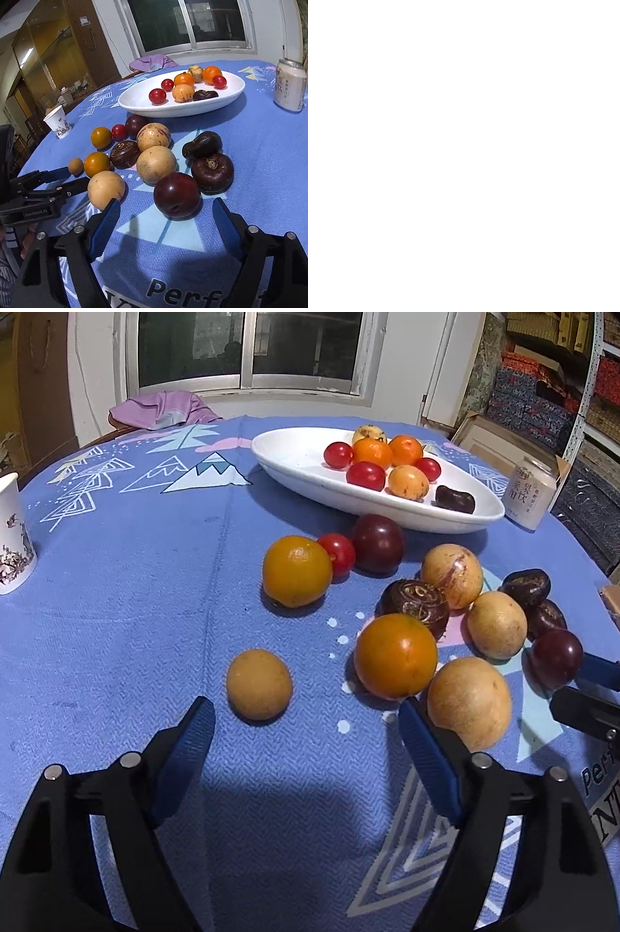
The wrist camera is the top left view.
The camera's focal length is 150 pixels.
Q1. Wider than 8.1 cm? I mean the dark red plum at (176,194).
A1. No

Q2. When you look at this photo, can you tell me which of the two, the dark red plum at (176,194) or the white oval dish at (142,103), is positioned farther away from the camera that took it? Use a full sentence.
A2. Between the white oval dish at (142,103) and the dark red plum at (176,194), the one that lies farther from the camera is the white oval dish.

Q3. Distance of the white oval dish at (142,103) relative to the dark red plum at (176,194)? Use a full sentence.
A3. The distance separating the dark red plum at (176,194) and the white oval dish at (142,103) is roughly 24.6 cm.

